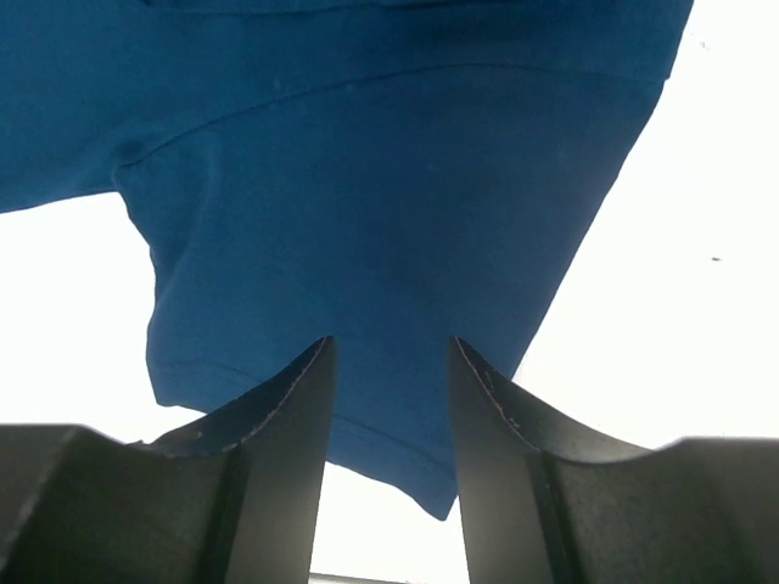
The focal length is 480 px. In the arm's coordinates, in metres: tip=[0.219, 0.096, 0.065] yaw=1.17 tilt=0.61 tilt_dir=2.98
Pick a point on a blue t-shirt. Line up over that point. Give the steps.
Blue t-shirt: at (382, 175)
Where the gripper would land: (410, 300)
Offset right in the picture ≈ -0.011 m
Offset up in the picture ≈ 0.053 m
Picture right, in the arm's axes = (cos(yaw), sin(yaw)) = (cos(1.17), sin(1.17)) = (0.390, 0.921)
Picture up, in the arm's axes = (-sin(yaw), cos(yaw)) = (-0.921, 0.390)
Move = offset right × picture right + offset up × picture up = -0.011 × (0.390, 0.921) + 0.053 × (-0.921, 0.390) = (-0.053, 0.011) m
Goal = tip + move = (0.219, 0.096) + (-0.053, 0.011) = (0.166, 0.107) m
Length of the move = √((-0.053)² + 0.011²) = 0.054 m
Lined up to begin with (within 0.02 m)? 0.054 ≥ 0.02, so no
